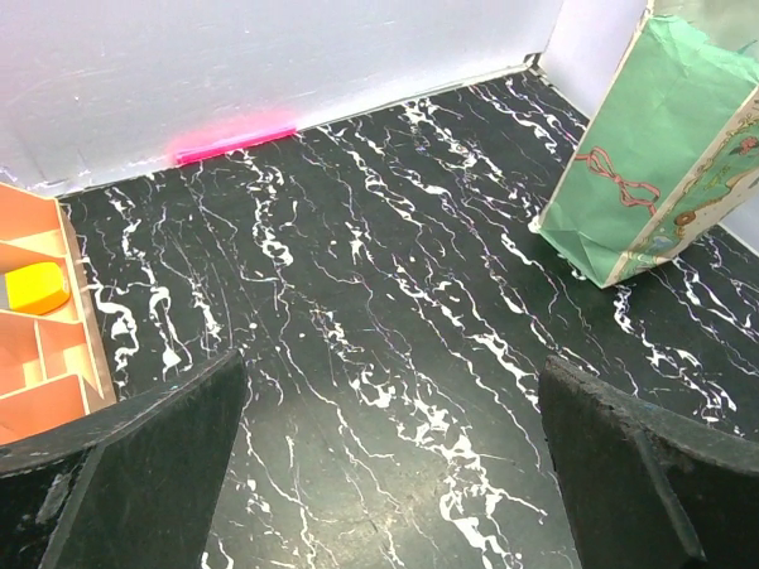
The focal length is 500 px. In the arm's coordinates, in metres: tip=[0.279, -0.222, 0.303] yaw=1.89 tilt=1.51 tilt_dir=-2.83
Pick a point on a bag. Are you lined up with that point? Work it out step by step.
Bag: pixel (700, 120)
Where the gripper would land if it went straight down: (341, 550)
Error right in the picture ≈ 0.264 m
Error up in the picture ≈ 0.295 m
Picture right, in the arm's axes = (cos(yaw), sin(yaw)) = (cos(1.89), sin(1.89)) = (-0.314, 0.949)
Picture up, in the arm's axes = (-sin(yaw), cos(yaw)) = (-0.949, -0.314)
Move = error right * picture right + error up * picture up = 0.264 * (-0.314, 0.949) + 0.295 * (-0.949, -0.314) = (-0.363, 0.158) m
Target = tip + move = (0.279, -0.222) + (-0.363, 0.158) = (-0.084, -0.064) m
Length of the move = sqrt((-0.363)^2 + 0.158^2) = 0.396 m
Lined up (within 0.02 m)? 0.396 >= 0.02, so no
